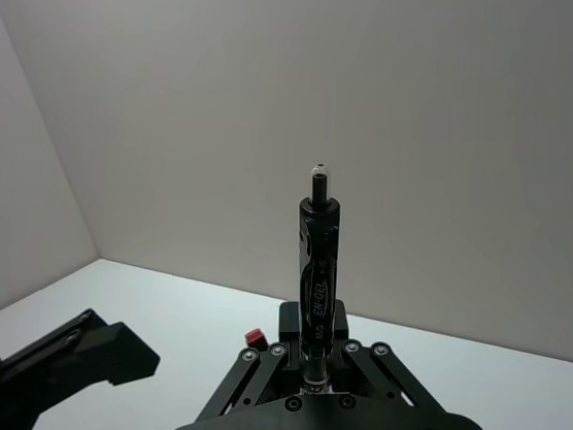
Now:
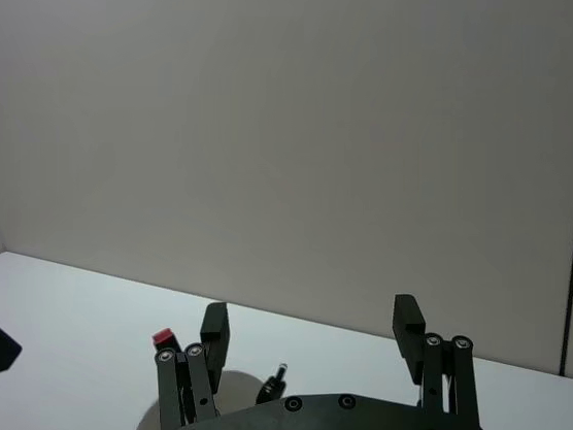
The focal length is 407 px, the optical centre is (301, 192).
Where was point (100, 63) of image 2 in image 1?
[173, 87]
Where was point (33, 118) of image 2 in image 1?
[118, 139]
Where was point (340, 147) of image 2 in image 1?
[403, 152]
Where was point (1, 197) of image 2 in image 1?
[94, 211]
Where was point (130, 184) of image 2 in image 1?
[205, 195]
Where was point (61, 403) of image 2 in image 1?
[159, 396]
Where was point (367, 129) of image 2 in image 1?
[429, 132]
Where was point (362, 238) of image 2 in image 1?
[429, 239]
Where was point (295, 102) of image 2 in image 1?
[356, 111]
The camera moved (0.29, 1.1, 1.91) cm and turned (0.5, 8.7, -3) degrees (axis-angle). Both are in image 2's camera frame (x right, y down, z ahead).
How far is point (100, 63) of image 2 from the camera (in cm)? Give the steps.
Same point in image 1: (173, 87)
Lens distortion: small
Corrected for the turn = (173, 87) rotated by (-0.5, -8.7, 3) degrees = (108, 76)
Shift in y = 76 - 63 = 13 px
Pixels from centre = 76 - 192 = -116 px
Depth = (focal length * move down - pixels from centre * move ahead) / shift = (407 * 1.1 - (-116) * 1.91) / 13 = (447.7 - (-221.56)) / 13 = 669.26 / 13 = 51.5 cm
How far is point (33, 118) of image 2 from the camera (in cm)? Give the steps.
Same point in image 1: (118, 139)
Lens distortion: small
Corrected for the turn = (118, 139) rotated by (-0.5, -8.7, 3) degrees = (41, 126)
Shift in x = 41 - 33 = 8 px, too small to triangulate
Estimated depth ≈ 61.8 cm
